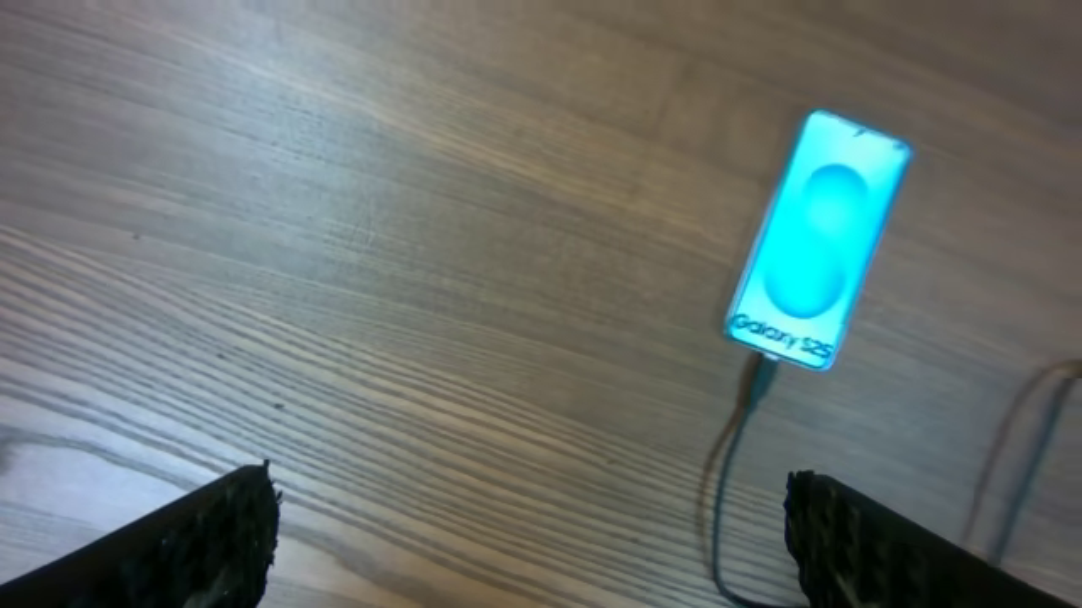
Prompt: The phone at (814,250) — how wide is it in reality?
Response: 6.9 centimeters

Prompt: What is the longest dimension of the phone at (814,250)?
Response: 14.6 centimeters

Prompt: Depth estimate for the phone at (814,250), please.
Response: 32.8 centimeters

